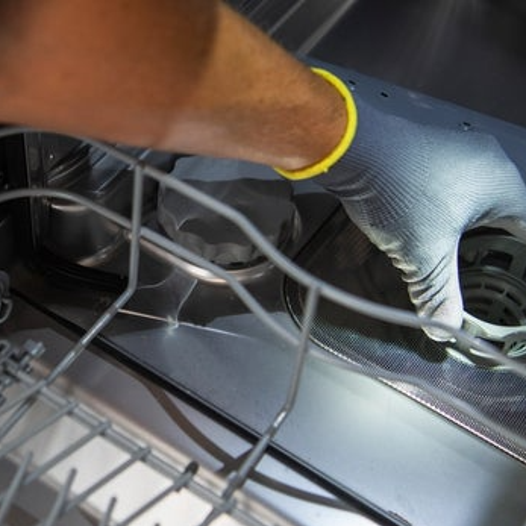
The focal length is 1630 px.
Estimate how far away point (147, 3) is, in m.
0.78
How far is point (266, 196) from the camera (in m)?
1.12
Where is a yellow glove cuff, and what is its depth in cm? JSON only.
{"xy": [344, 137], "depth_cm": 100.5}
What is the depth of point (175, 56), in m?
0.82
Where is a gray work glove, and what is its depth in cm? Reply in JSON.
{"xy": [438, 205], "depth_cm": 105.1}
